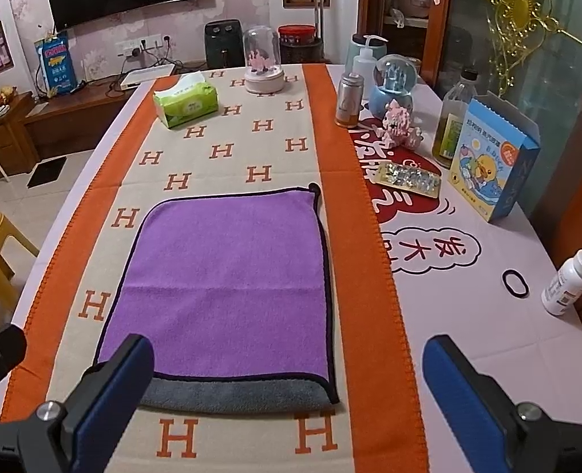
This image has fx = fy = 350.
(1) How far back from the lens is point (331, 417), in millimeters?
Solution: 339mm
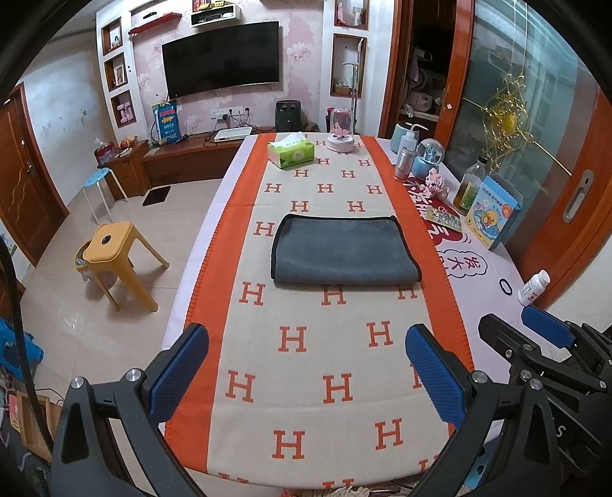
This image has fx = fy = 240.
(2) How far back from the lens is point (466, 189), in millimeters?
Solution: 559mm
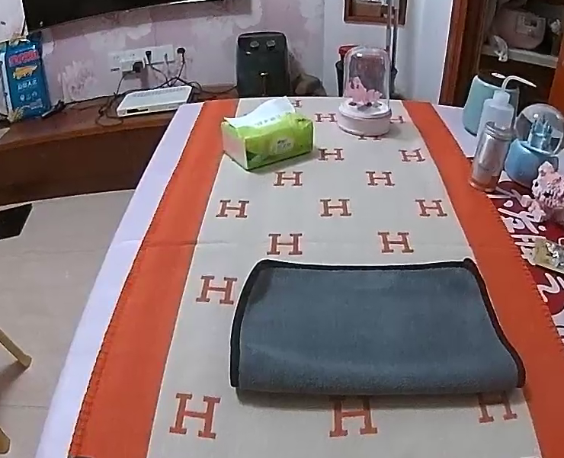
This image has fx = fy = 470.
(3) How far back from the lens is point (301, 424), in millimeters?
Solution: 403mm
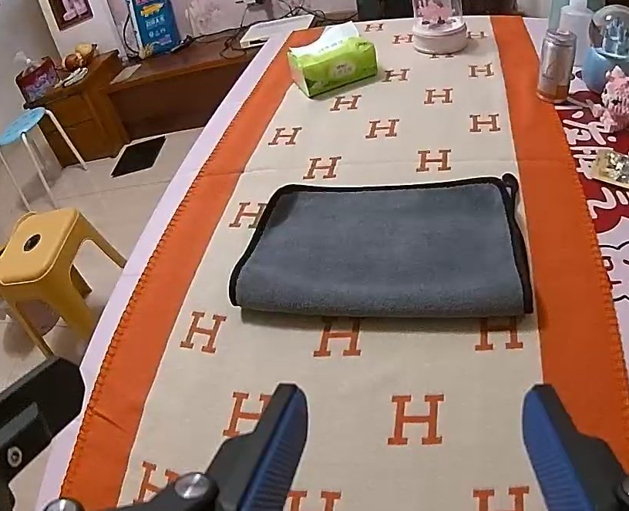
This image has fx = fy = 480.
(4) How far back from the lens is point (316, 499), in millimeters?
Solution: 344mm
